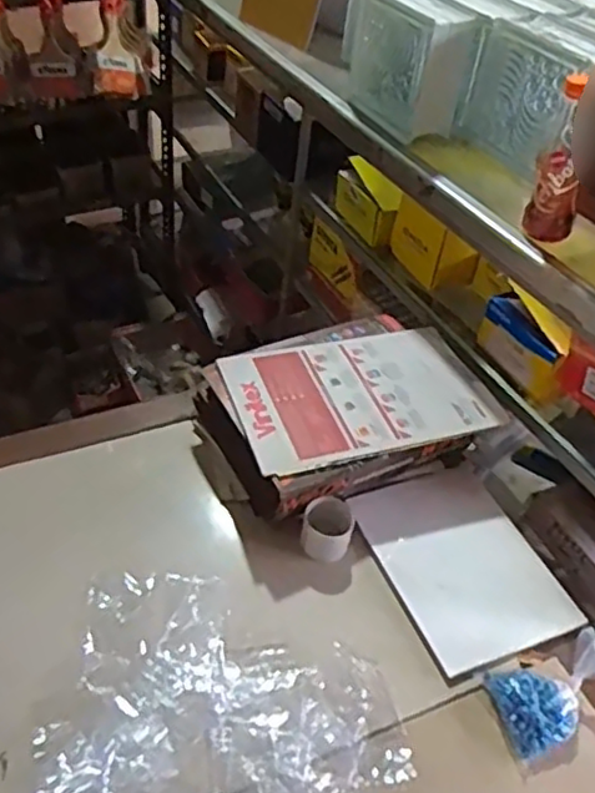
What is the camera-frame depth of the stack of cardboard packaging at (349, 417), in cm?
104.3
